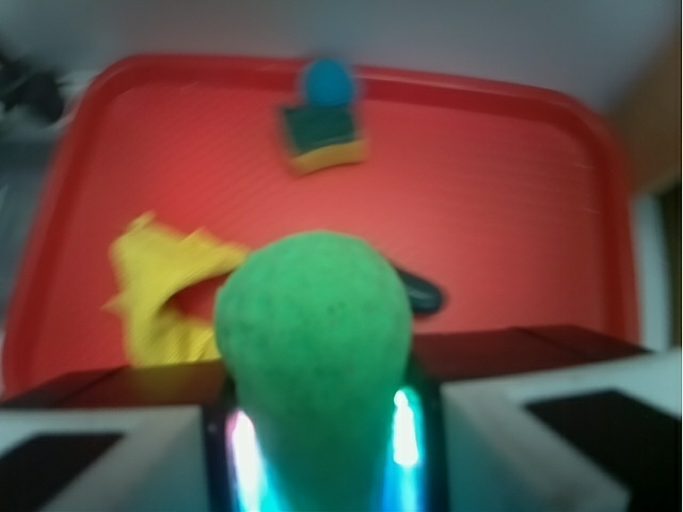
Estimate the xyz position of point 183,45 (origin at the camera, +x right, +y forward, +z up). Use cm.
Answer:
(-11.2, 26.8, 17.1)

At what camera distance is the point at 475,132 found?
0.839 ft

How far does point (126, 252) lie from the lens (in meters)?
0.199

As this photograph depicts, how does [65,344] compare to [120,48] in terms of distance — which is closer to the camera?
[65,344]

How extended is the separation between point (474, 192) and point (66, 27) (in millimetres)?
345

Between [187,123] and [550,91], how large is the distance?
277 mm

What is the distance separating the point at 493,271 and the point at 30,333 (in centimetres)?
32.2

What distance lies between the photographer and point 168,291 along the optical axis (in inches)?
7.71

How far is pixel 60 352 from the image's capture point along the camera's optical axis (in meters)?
0.230

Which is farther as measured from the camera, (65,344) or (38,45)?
(38,45)

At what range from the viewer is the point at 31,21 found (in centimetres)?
25.2

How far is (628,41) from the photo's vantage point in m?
0.204

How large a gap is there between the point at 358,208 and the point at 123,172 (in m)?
0.179

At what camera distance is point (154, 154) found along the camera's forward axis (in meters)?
0.261

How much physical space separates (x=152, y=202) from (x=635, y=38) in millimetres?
350

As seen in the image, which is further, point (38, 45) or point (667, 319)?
point (38, 45)

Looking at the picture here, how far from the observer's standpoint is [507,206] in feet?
0.791

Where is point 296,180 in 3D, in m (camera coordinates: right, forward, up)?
(-0.020, 0.251, 0.057)

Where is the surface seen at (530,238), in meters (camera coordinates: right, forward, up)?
(0.141, 0.235, 0.015)

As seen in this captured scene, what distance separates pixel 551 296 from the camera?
22.5 cm

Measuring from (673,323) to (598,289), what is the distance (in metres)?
0.064
